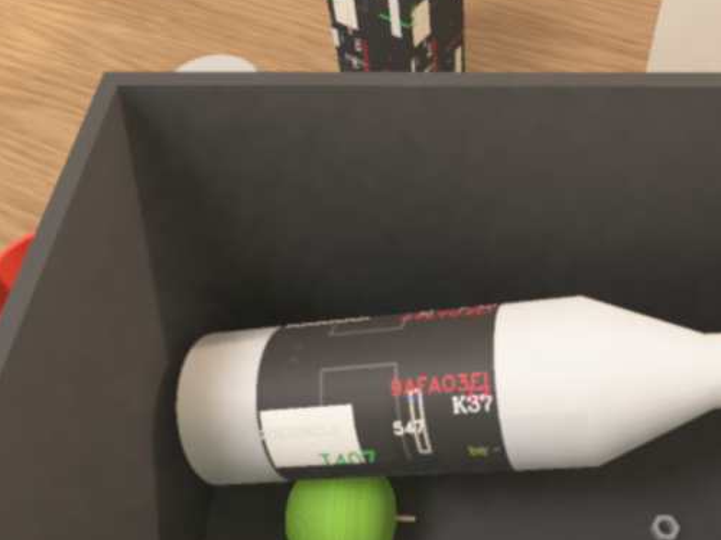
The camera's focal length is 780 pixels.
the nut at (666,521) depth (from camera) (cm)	40.8
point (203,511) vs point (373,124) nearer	point (373,124)
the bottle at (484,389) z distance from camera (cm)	32.1
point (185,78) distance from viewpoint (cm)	33.7
